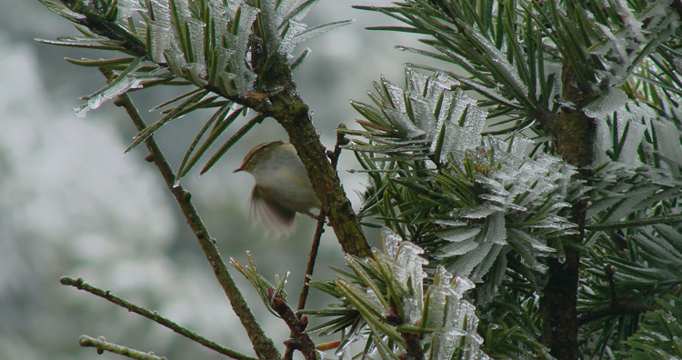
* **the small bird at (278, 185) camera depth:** 41 cm
